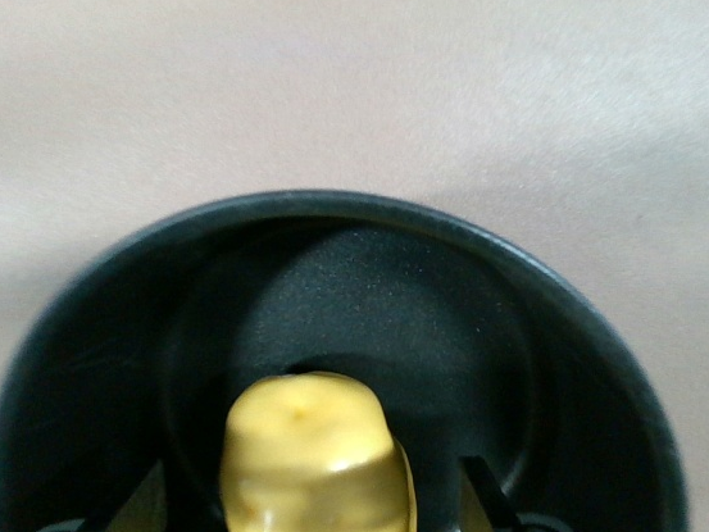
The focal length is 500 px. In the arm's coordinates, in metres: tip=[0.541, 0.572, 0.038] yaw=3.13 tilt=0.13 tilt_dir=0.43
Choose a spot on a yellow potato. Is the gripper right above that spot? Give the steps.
Yellow potato: pixel (316, 482)
Going straight down, the gripper lands at: (311, 465)
Error right in the image ≈ 0.004 m
Error up in the image ≈ 0.004 m
Image right, in the arm's axes = (cos(yaw), sin(yaw)) = (cos(3.13), sin(3.13)) = (-1.000, 0.012)
Image up, in the arm's axes = (-sin(yaw), cos(yaw)) = (-0.012, -1.000)
Move = error right · image right + error up · image up = 0.004 · (-1.000, 0.012) + 0.004 · (-0.012, -1.000) = (-0.004, -0.004) m
New position = tip + move = (0.541, 0.572) + (-0.004, -0.004) = (0.537, 0.568) m
Distance to move = √((-0.004)² + (-0.004)²) = 0.006 m
Lined up (within 0.02 m)? 0.006 < 0.02, so yes
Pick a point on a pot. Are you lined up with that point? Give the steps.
Pot: pixel (354, 283)
Going straight down, the gripper lands at: (311, 465)
Error right in the image ≈ 0.011 m
Error up in the image ≈ 0.056 m
Image right, in the arm's axes = (cos(yaw), sin(yaw)) = (cos(3.13), sin(3.13)) = (-1.000, 0.012)
Image up, in the arm's axes = (-sin(yaw), cos(yaw)) = (-0.012, -1.000)
Move = error right · image right + error up · image up = 0.011 · (-1.000, 0.012) + 0.056 · (-0.012, -1.000) = (-0.012, -0.056) m
New position = tip + move = (0.541, 0.572) + (-0.012, -0.056) = (0.529, 0.516) m
Distance to move = √((-0.012)² + (-0.056)²) = 0.057 m
Lined up (within 0.02 m)? 0.057 ≥ 0.02, so no
